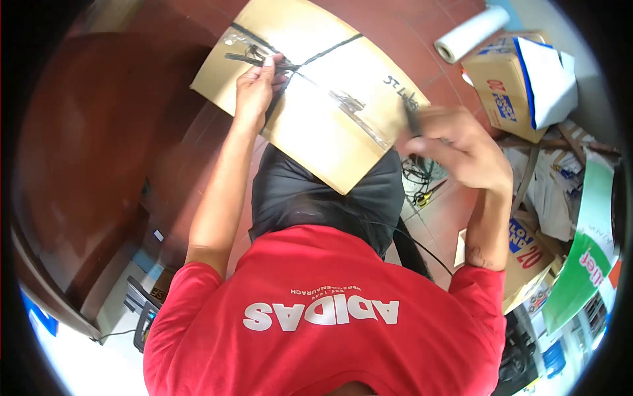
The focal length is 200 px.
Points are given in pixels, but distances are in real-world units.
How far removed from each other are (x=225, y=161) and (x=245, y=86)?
4.82 inches

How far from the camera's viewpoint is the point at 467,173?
15.4 centimetres

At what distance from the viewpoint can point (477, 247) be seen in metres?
0.237

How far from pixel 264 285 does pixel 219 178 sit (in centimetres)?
17.4

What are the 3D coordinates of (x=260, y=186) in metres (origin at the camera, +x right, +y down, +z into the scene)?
(-0.153, -0.056, 0.502)

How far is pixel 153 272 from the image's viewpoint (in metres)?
0.949

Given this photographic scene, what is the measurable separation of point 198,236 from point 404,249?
21.41 inches

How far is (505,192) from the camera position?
0.148 meters

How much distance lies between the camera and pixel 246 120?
27.0 centimetres

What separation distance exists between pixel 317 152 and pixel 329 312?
12.76 inches

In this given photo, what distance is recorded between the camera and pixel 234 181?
296 millimetres

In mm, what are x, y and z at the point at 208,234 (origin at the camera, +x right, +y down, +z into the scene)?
(-176, 42, 285)

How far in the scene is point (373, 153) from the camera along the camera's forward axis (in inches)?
16.04

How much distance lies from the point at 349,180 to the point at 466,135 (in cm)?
31.0

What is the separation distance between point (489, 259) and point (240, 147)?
1.393 ft

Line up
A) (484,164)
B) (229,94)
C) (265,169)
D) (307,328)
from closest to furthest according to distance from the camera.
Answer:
1. (484,164)
2. (307,328)
3. (229,94)
4. (265,169)

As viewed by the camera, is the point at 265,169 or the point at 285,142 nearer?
the point at 285,142

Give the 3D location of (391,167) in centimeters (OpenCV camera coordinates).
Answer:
(19.4, -11.1, 51.3)

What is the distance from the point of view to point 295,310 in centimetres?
20.9

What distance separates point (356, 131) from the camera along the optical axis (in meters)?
0.394

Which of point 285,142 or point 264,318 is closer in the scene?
point 264,318

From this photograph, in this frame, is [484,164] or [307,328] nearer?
[484,164]

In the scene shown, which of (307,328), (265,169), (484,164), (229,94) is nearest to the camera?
(484,164)
